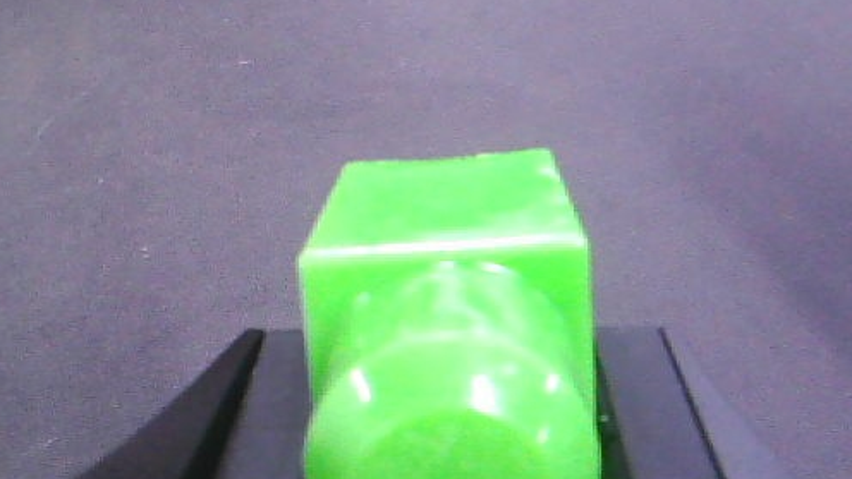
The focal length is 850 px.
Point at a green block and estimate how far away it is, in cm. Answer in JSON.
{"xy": [454, 452], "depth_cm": 8.0}
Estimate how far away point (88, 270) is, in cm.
54.6
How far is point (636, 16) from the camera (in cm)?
73.7
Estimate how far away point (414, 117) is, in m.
0.648
